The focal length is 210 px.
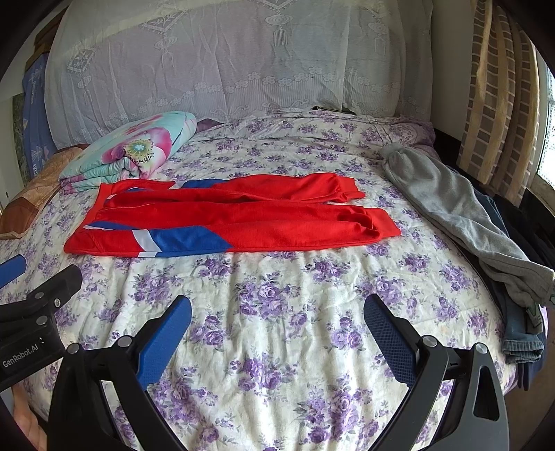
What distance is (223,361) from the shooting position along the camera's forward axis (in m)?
0.188

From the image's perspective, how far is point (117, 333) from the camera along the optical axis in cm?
18.7

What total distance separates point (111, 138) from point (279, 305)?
782 millimetres

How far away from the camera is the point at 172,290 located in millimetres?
256

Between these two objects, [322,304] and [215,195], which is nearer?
[322,304]

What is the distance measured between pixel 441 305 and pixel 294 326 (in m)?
0.218

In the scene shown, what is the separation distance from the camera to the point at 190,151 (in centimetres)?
65.7

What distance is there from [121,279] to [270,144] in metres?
0.564

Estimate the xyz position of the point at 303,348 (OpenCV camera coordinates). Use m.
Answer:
(0.026, 0.118, 0.204)

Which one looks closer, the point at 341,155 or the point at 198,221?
the point at 198,221

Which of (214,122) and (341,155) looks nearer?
(341,155)

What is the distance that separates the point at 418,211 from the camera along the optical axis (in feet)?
1.413

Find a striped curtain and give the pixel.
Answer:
[500, 97]

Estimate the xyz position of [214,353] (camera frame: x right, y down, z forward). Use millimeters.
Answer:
(-67, 122, 194)

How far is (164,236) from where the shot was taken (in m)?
0.295

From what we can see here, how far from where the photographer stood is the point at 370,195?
460 millimetres

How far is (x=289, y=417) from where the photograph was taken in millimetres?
145

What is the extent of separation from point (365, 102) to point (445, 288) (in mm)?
735
